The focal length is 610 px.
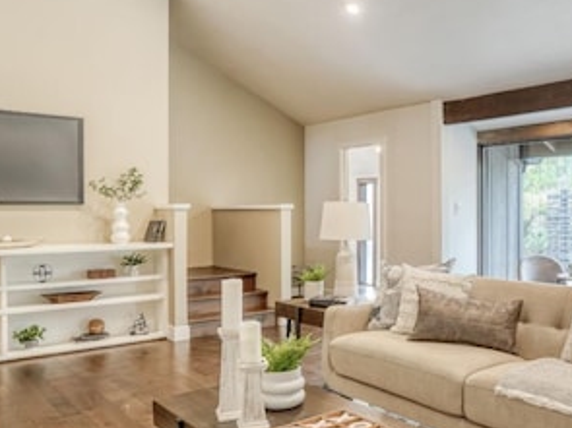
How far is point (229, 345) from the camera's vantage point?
2.20 m

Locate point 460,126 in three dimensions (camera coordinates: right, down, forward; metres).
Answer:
(1.97, -0.98, 6.63)

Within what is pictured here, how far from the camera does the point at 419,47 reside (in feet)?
18.4

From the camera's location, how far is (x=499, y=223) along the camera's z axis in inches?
275

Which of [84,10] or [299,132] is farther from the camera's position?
[299,132]

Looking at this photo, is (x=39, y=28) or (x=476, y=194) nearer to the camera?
(x=39, y=28)

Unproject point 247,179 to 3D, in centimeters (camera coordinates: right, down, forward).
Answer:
(-47, -46, 832)

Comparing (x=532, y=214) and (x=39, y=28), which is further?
(x=532, y=214)

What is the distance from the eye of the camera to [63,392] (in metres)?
4.38

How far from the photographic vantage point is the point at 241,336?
2.13m

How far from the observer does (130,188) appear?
19.8ft

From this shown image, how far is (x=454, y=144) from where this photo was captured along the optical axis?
6.60 metres

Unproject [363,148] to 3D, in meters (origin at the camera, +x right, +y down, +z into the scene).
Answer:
(1.03, -0.85, 7.78)

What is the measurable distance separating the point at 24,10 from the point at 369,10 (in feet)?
9.68

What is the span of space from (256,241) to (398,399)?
4.24m

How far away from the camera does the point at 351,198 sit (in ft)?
26.1

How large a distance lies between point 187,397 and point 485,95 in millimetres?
4745

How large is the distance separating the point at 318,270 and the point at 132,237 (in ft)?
7.25

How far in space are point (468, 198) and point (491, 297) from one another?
3.71m

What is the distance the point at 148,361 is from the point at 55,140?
84.0 inches

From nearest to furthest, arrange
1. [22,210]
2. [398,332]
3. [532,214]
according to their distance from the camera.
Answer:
1. [398,332]
2. [22,210]
3. [532,214]

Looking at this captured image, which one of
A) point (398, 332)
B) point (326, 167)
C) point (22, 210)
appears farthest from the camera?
point (326, 167)

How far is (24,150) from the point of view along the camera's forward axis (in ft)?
18.6
